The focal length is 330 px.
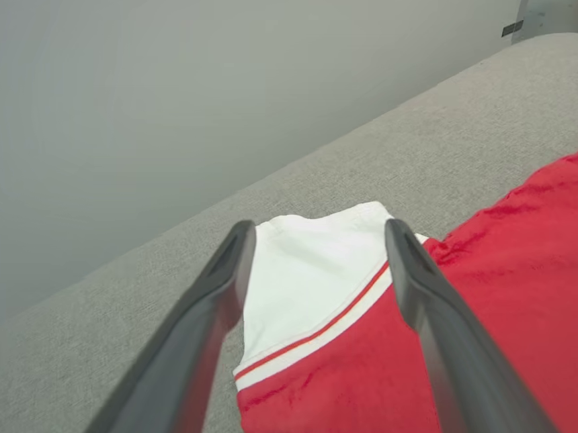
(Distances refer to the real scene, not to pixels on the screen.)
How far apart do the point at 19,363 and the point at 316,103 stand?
0.507 meters

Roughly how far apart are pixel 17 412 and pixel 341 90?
569mm

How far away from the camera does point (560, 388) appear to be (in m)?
0.169

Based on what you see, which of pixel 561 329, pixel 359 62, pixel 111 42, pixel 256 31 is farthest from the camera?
pixel 359 62

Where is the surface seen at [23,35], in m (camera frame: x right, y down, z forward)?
(-0.291, -0.199, 0.355)

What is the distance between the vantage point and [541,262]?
0.219 meters

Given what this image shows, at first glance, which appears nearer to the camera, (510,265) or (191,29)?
(510,265)

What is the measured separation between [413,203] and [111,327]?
0.892ft

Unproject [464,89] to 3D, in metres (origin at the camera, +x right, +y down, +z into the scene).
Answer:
(0.230, -0.167, 0.411)

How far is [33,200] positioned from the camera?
47.2cm

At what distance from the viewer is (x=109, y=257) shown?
0.582m

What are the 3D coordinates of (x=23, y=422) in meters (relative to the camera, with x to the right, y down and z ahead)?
(-0.188, 0.146, 0.234)

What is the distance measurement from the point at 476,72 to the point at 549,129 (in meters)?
0.176

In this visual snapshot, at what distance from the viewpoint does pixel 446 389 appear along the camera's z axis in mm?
65

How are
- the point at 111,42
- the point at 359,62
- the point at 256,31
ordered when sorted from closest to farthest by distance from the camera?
the point at 111,42 < the point at 256,31 < the point at 359,62

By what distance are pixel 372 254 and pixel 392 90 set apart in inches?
18.74

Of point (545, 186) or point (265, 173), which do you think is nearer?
point (545, 186)

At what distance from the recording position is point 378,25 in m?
0.521

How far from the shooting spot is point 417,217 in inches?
10.69

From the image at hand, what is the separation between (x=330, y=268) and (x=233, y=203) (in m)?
0.150

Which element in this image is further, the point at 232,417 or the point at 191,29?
the point at 191,29

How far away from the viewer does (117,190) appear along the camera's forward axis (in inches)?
20.22

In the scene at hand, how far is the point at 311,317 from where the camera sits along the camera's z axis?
0.749 ft
